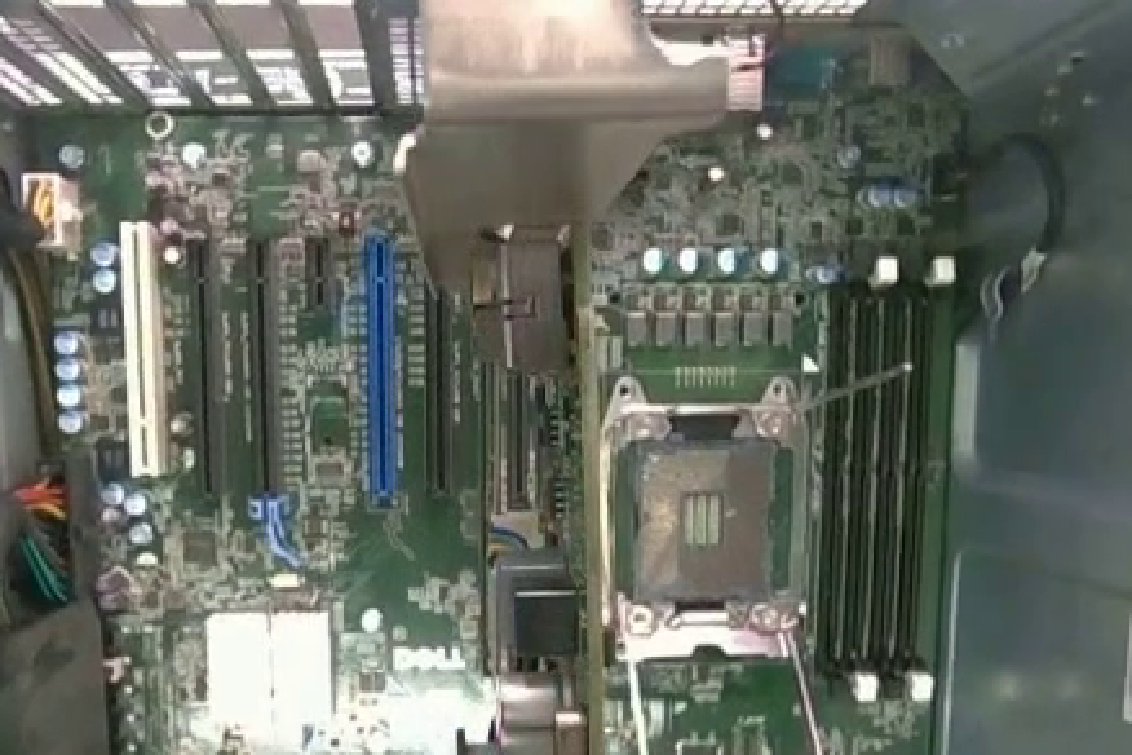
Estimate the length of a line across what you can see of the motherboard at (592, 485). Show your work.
Physical size ≈ 30.0 cm
Endpoints: (102, 517), (938, 463)
Apparent size = sqrt((938 - 102)^2 + (517 - 463)^2) = 838 px
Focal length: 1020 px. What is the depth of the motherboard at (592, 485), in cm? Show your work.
Depth = focal length * physical size / apparent size = 1020 * 30.0 / 838 = 36.5 cm
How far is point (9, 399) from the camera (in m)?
0.339
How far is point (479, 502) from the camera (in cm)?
36.8
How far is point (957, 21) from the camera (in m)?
0.283
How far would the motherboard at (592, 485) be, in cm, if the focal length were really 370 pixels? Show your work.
Depth = focal length * physical size / apparent size = 370 * 30.0 / 838 = 13.2 cm
